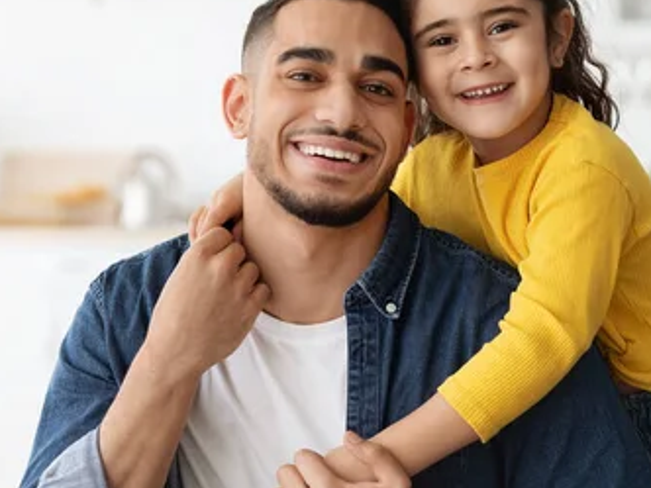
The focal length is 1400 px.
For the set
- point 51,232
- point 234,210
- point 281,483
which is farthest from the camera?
point 51,232

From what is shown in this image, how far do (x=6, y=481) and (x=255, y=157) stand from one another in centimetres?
345

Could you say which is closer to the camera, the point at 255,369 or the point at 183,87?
the point at 255,369

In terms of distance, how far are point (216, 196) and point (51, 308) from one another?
3.16 m

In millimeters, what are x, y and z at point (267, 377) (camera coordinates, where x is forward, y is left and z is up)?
(1547, 63, -147)

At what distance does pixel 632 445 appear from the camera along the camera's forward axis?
147 cm

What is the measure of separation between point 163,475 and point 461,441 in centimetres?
31

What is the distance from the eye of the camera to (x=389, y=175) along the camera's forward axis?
1574mm

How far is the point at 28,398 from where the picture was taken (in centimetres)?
477

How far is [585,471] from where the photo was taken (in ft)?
4.74

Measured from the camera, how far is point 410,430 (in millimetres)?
1429

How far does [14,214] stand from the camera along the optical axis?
5123mm

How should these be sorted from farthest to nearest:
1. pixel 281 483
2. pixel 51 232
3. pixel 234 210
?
pixel 51 232, pixel 234 210, pixel 281 483

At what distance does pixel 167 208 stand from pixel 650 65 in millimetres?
1853

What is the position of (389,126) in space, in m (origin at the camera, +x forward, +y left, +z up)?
(1.56, -0.07, 0.13)

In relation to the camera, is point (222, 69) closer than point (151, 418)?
No

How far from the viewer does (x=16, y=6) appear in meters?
5.39

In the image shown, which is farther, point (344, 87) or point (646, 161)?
point (646, 161)

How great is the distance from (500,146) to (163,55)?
12.0 ft

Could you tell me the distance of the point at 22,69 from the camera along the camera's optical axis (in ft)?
17.7

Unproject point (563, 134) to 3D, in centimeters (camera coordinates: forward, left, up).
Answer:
(177, -30, 14)

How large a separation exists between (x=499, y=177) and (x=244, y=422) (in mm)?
508

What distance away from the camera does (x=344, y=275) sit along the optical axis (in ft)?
5.21
